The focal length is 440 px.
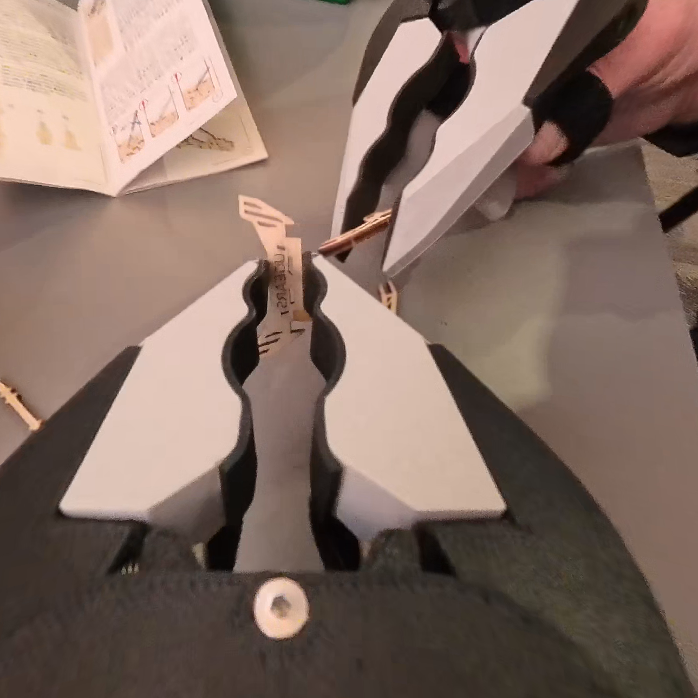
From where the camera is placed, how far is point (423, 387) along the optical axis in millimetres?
88

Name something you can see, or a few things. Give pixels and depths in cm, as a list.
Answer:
- loose wooden pin [17,403]: 17.4 cm
- flat pale wooden panel [279,281]: 14.6 cm
- open instruction booklet [57,66]: 21.9 cm

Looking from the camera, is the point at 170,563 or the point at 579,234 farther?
the point at 579,234

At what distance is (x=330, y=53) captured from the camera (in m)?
0.271

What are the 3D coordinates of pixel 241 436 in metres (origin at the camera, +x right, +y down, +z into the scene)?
(-0.019, 0.014, 0.074)

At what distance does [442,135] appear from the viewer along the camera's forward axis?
14.2 centimetres

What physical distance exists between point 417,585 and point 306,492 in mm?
138

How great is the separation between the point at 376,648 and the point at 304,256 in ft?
0.385

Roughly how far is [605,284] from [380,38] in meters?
0.165

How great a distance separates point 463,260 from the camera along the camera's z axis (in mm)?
235

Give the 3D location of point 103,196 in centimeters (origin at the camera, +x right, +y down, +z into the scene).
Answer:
(-13.4, -8.4, 21.4)

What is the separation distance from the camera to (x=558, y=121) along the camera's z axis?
0.494 ft

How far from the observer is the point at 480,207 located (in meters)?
0.171

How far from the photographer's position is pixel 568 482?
0.247 ft

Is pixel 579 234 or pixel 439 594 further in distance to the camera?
pixel 579 234

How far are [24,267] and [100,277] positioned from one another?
0.130ft

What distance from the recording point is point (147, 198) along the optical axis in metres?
0.218
